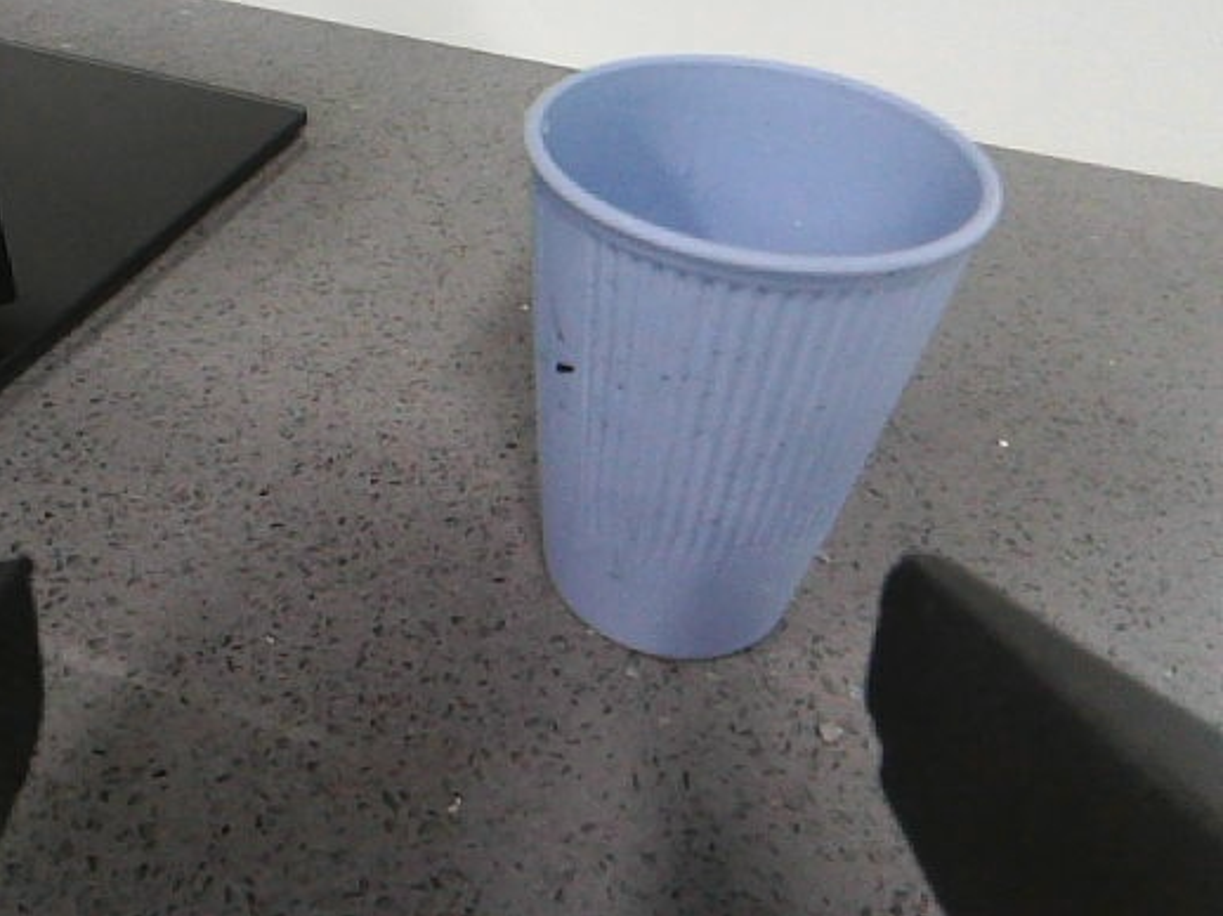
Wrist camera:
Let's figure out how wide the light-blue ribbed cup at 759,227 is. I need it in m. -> 0.068 metres
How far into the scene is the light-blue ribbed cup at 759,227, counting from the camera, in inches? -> 9.7 inches
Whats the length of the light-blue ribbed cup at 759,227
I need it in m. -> 0.114 metres
